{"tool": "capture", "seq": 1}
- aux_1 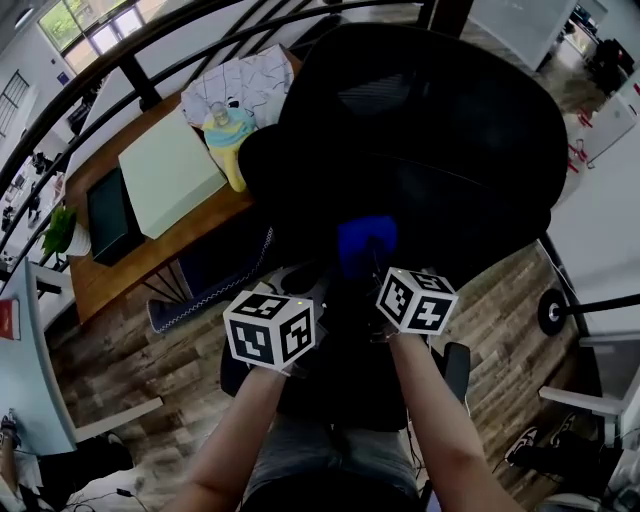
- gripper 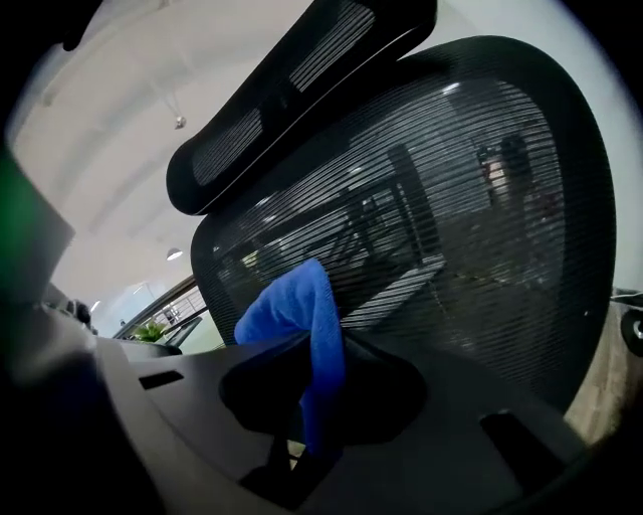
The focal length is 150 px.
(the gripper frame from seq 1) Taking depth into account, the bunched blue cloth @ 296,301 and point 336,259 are 4.4 centimeters apart.
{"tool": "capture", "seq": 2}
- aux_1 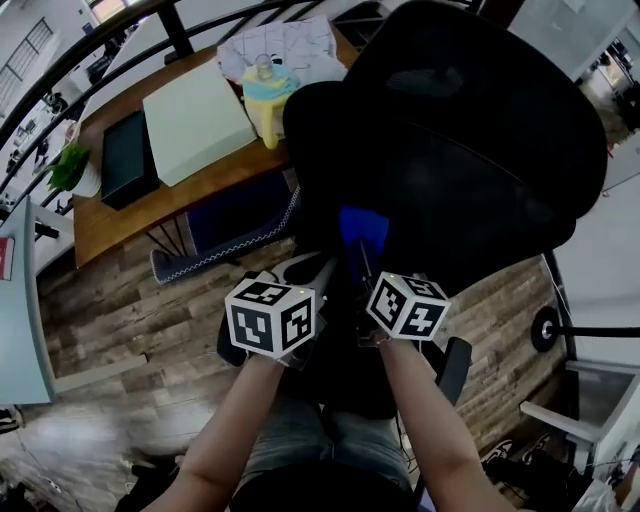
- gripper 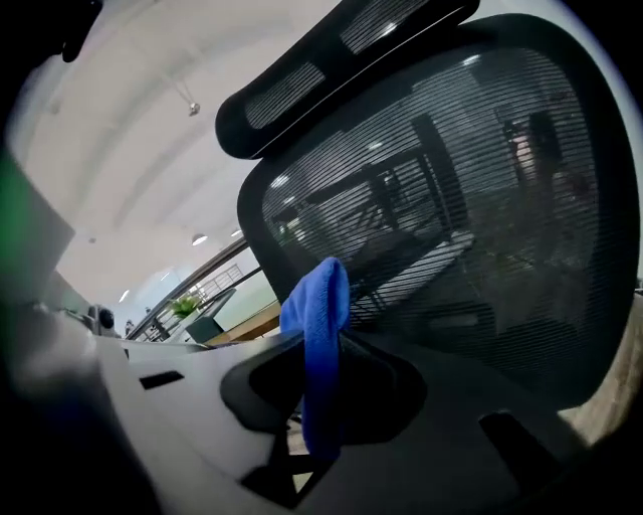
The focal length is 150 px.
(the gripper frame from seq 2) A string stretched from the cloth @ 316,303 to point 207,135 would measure 408.3 centimeters.
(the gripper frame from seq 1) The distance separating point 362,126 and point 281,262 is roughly 13.5 centimeters.
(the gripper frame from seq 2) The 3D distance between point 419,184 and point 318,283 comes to 11.4 centimeters.
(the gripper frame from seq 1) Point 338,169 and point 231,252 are 16.3 centimeters apart.
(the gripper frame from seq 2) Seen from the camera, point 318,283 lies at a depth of 9.7 centimeters.
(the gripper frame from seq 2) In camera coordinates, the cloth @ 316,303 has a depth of 9.1 centimeters.
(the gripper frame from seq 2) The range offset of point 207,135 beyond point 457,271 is 206.1 centimeters.
